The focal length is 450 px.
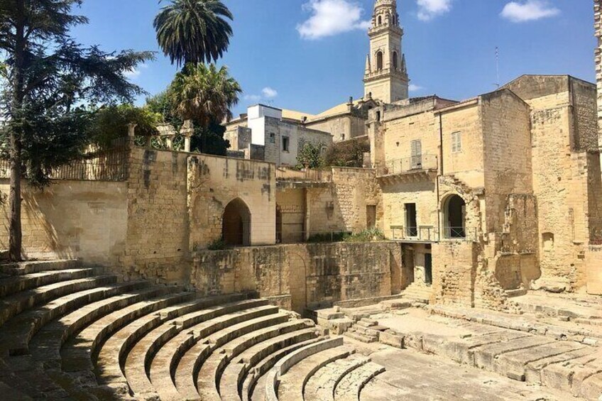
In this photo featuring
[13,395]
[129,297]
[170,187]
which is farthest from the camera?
[170,187]

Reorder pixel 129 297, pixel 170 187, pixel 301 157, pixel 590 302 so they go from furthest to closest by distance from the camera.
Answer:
1. pixel 301 157
2. pixel 590 302
3. pixel 170 187
4. pixel 129 297

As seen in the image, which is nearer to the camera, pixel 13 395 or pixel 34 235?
pixel 13 395

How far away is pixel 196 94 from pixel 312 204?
8239 millimetres

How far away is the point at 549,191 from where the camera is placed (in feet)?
75.6

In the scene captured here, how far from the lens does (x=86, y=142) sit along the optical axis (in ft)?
45.5

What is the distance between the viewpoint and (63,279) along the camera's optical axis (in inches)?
482

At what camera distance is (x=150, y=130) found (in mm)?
17078

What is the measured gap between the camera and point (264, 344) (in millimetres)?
14000

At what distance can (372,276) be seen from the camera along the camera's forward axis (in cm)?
2267

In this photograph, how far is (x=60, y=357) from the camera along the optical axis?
6977mm

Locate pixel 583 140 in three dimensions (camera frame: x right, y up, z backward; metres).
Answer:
(14.47, 3.06, -23.05)

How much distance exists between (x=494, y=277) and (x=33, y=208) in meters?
19.0

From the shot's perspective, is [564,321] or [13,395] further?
[564,321]

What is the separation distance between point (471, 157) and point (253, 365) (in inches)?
599

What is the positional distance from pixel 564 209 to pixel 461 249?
5.85 m

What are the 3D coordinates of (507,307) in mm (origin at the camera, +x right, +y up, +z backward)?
(9352, -4845, -20312)

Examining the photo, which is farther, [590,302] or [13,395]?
[590,302]

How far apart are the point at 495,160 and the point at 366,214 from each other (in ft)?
24.2

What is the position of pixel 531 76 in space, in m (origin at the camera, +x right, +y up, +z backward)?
(12.32, 6.64, -24.03)

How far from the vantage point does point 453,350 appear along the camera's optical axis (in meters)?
15.2

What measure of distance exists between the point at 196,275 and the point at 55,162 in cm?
630

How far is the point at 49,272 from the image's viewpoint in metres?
12.1
